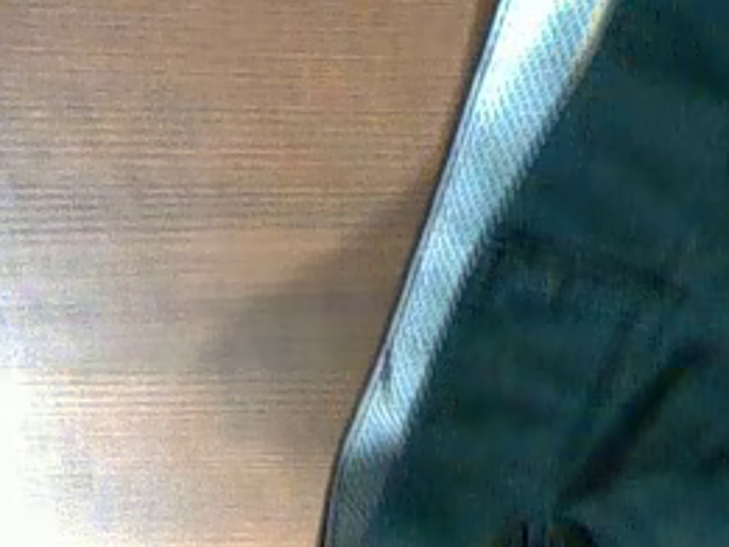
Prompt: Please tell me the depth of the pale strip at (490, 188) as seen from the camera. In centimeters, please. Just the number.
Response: 19.1

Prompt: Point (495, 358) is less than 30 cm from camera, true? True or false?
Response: True.

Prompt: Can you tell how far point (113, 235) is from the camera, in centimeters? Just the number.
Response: 20.3

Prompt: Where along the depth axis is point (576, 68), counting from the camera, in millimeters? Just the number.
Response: 178

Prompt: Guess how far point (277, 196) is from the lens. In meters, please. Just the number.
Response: 0.197

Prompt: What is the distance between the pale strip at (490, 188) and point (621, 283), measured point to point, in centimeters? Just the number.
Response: 3.8

